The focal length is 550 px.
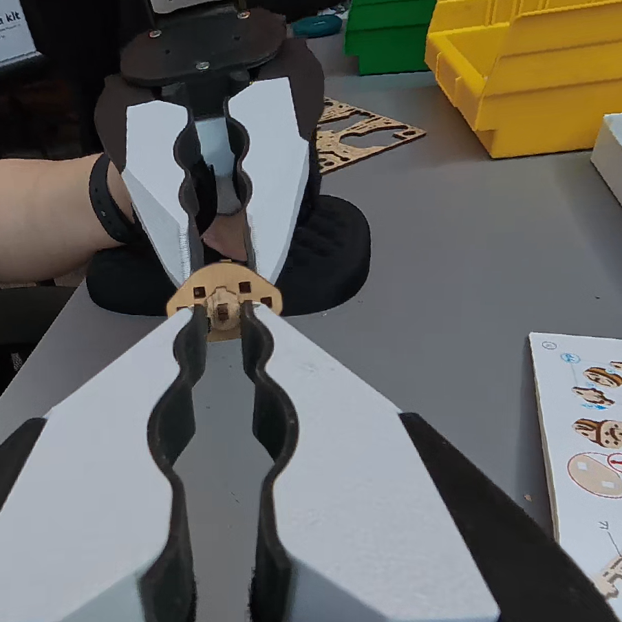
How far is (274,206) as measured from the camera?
0.610 ft

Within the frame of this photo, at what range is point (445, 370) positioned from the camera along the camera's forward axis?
0.285 meters

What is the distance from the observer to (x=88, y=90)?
114.4 centimetres

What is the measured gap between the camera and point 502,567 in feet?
0.236

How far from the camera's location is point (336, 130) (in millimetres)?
553

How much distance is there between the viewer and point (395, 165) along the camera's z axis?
18.91 inches

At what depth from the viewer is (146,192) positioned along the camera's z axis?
0.190 metres

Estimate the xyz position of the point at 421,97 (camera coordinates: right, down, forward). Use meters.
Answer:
(0.104, -0.216, 0.612)

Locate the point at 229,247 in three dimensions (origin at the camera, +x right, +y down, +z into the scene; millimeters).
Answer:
(-45, -32, 285)

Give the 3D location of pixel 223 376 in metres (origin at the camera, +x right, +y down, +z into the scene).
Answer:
(-0.049, 0.036, 0.288)

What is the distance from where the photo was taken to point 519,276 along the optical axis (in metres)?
0.345

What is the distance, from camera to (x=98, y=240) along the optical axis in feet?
1.215
